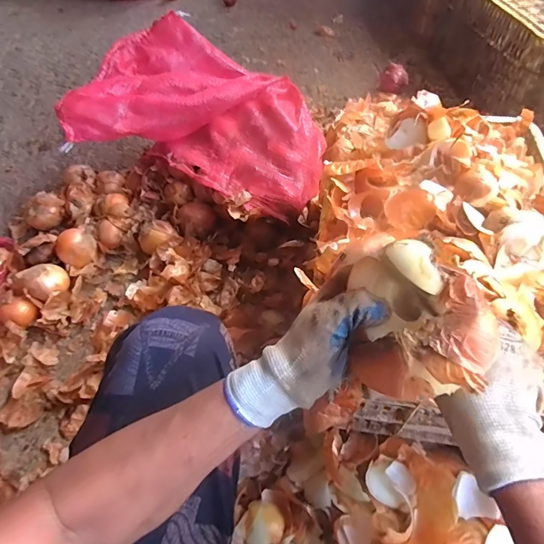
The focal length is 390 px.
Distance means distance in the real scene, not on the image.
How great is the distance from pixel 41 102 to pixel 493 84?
58.91 inches

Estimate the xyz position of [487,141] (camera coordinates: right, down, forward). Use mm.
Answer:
(350, -214, 602)

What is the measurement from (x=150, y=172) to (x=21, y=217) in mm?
363

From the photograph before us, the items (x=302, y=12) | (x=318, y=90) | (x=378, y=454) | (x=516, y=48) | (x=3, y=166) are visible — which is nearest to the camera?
(x=378, y=454)

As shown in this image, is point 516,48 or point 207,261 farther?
point 516,48

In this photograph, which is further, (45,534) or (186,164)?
(186,164)

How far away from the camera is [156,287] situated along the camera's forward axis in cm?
87.2

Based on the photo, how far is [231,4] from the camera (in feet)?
5.619

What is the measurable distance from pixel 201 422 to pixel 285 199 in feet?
1.836

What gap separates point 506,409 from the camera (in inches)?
10.92

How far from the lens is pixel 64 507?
0.975 ft

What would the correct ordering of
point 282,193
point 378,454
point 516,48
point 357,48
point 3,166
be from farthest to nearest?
point 357,48, point 3,166, point 516,48, point 282,193, point 378,454

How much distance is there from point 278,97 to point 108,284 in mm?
573

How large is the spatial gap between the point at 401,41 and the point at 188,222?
3.861 ft

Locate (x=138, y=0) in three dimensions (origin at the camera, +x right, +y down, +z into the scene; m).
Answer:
(-0.677, -1.388, 1.860)

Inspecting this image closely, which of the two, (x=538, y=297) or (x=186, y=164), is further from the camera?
(x=186, y=164)

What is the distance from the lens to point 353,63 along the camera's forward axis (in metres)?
1.387

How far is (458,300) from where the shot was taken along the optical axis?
0.268 m

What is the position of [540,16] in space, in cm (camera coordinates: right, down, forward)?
(66.7, -63.4, 87.8)

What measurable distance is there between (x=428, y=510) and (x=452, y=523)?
0.033 metres

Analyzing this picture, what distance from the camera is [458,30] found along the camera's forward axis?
45.19 inches

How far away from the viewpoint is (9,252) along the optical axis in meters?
0.906

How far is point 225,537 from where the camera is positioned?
41.9 cm
